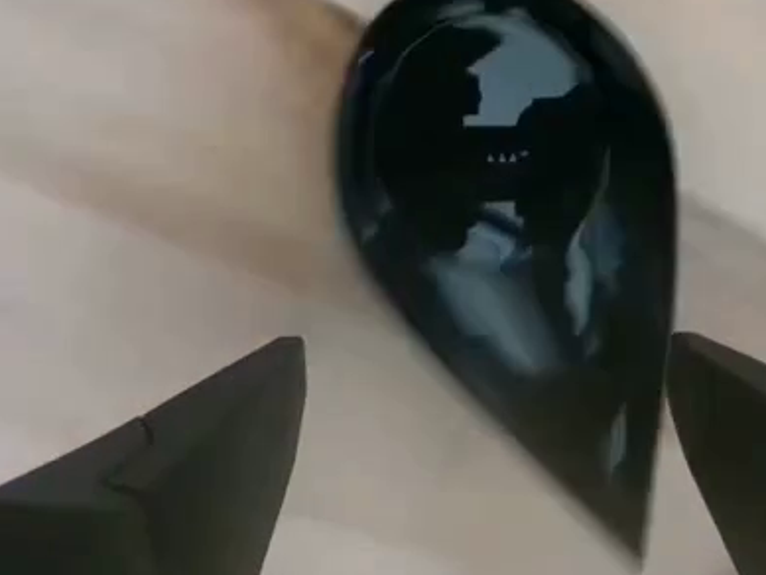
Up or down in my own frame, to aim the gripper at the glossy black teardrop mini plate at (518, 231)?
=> up
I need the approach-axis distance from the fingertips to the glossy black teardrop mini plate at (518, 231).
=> 0.7 cm
